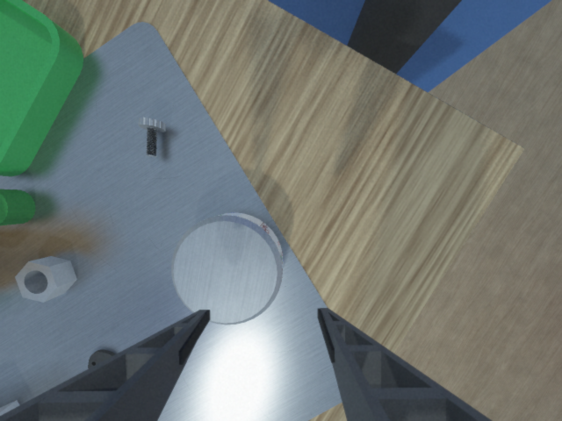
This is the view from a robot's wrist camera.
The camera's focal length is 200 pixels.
Q1. How far away does the bolt at column 152, row 133 sit from the point where this was shot (centimeters)? Number only.
A1. 16.7

Q2. I'm checking: the cap at column 16, row 207 further than 10 centimetres from the camera? (yes/no)
A2. Yes.

Q3. Work out how far the nut at column 37, row 281 is from the camera's viewpoint. Give it in centimeters. Number only.
A3. 18.1

Q4. For this image, is the can at column 228, row 267 less than 7.2 centimetres away from the camera? (yes/no)
A4. No.

Q5. please estimate depth for point column 354, row 132
Give it in centimeters. Number only.
A5. 17.7

Q6. Point column 205, row 231 and point column 104, row 67: which is further from the camera?
A6. point column 104, row 67

Q7. How much distance separates the camera from point column 281, row 200 (centimeters)? Number only.
A7. 18.1

